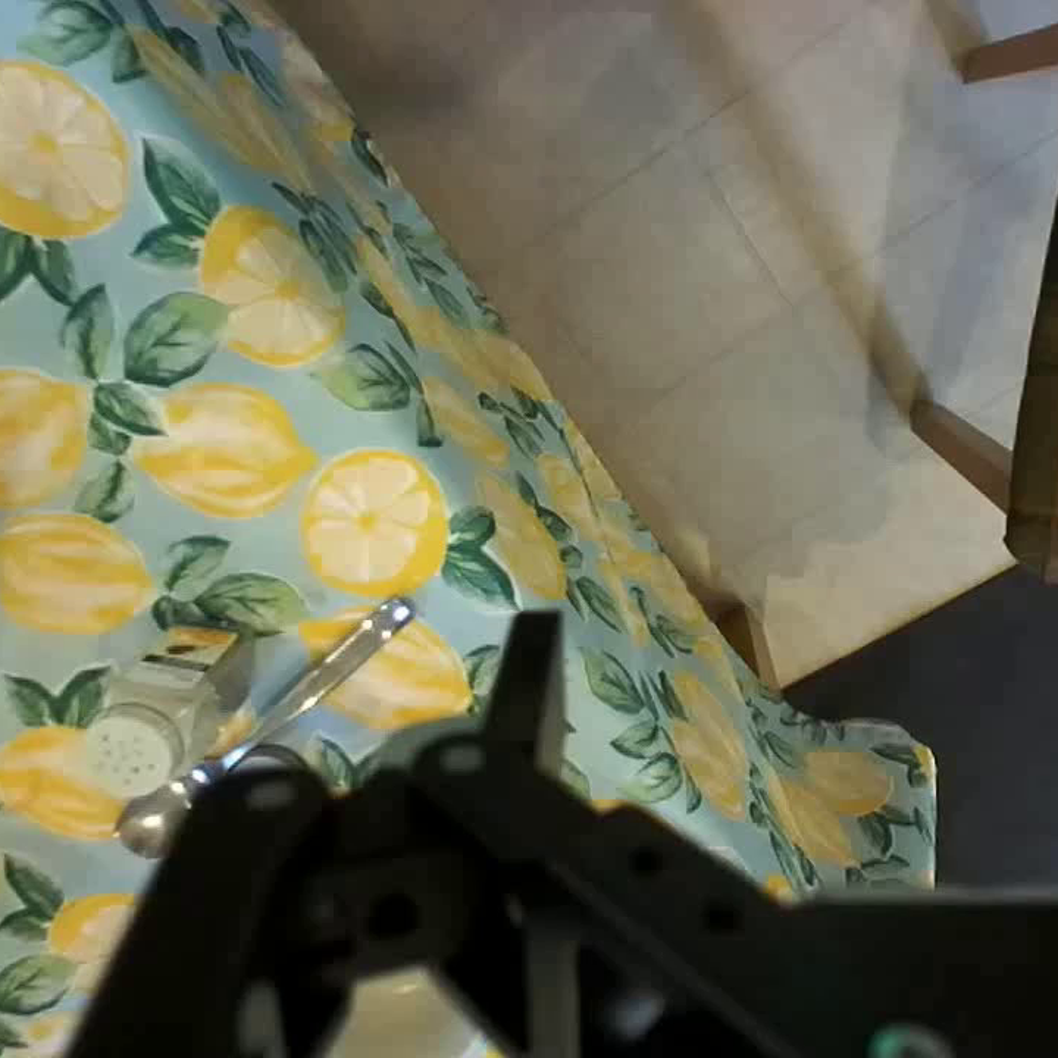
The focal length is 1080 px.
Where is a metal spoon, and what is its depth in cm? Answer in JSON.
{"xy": [144, 817], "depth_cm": 56.7}
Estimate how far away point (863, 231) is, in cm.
122.9
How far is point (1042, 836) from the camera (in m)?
1.478
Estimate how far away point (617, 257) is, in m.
1.229
